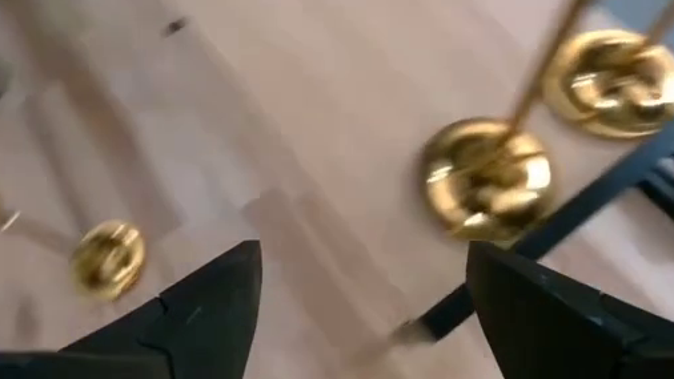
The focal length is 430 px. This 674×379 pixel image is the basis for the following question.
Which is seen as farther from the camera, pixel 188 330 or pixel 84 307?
pixel 84 307

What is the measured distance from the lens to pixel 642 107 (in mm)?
222

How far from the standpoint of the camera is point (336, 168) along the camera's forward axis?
0.244m

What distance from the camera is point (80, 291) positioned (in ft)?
1.195

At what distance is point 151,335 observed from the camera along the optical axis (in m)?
0.060

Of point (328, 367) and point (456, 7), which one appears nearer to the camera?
point (456, 7)

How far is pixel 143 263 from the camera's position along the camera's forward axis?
14.52 inches

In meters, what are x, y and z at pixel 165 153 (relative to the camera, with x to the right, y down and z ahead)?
(-0.164, -0.034, 0.410)

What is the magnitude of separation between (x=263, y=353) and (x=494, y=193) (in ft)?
0.760

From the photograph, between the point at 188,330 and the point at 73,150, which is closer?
the point at 188,330

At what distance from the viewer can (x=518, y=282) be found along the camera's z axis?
0.083 m

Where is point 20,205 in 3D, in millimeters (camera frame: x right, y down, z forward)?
(-301, 15, 404)

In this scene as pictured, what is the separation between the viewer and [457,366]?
0.337 m

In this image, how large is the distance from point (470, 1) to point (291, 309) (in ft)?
0.868

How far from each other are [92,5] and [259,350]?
43.9 centimetres

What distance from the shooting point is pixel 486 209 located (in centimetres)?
22.4

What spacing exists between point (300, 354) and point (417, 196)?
0.611 ft

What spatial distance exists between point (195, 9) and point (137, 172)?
20.2cm

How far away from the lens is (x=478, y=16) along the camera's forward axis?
26.4 cm

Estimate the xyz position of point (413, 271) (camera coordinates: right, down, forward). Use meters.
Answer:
(0.039, 0.042, 0.221)

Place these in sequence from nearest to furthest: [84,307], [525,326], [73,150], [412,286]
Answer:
[525,326], [412,286], [84,307], [73,150]

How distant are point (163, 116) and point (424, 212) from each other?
0.307 meters

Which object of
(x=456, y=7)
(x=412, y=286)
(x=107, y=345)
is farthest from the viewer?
(x=456, y=7)
